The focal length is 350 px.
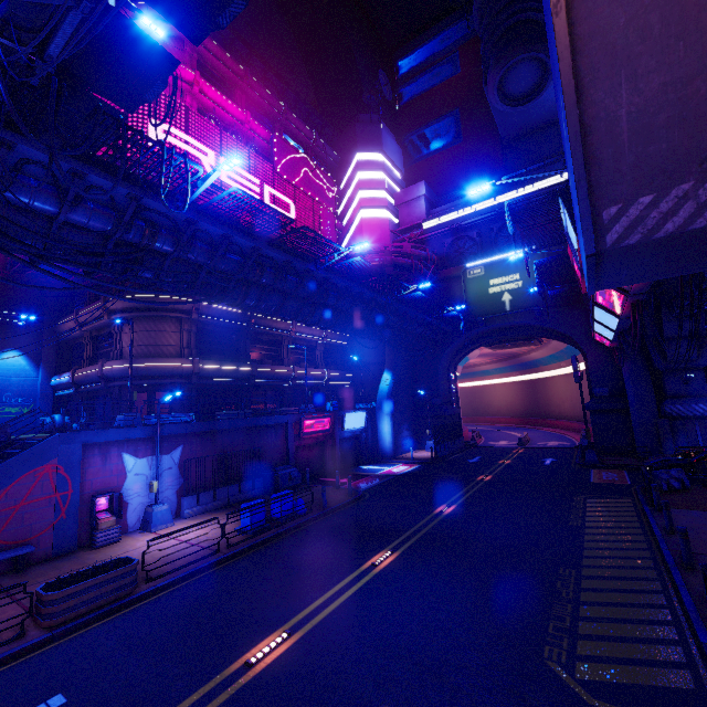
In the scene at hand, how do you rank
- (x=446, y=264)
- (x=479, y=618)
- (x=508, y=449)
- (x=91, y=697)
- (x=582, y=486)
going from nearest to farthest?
(x=91, y=697) → (x=479, y=618) → (x=582, y=486) → (x=508, y=449) → (x=446, y=264)

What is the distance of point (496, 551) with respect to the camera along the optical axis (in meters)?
12.1

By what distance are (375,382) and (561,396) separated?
28784mm

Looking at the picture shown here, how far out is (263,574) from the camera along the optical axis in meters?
11.4

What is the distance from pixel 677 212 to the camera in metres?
5.39

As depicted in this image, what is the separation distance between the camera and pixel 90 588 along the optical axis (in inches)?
372

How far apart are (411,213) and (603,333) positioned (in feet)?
86.1

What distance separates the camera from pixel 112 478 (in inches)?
617

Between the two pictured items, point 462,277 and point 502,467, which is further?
point 462,277

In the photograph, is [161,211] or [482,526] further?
[482,526]

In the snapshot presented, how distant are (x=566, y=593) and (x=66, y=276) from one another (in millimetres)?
38407

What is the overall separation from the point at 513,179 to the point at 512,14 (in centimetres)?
3153

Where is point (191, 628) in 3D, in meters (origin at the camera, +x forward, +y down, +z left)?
(8.80, 6.84, 4.03)

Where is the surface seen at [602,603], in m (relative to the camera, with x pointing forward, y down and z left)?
(8.76, 6.20, -6.17)

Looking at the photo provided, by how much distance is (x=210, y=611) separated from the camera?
9492 mm

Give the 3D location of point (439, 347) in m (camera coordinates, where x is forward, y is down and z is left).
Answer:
(37.53, -0.65, -9.09)

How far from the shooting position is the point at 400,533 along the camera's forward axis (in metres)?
14.3

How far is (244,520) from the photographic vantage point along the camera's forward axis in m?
15.0

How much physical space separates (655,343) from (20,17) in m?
35.4

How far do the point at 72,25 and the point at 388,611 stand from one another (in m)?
15.9

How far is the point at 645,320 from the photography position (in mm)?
17578

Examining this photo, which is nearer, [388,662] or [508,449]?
[388,662]

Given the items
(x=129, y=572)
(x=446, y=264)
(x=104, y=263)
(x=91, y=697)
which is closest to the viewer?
(x=91, y=697)
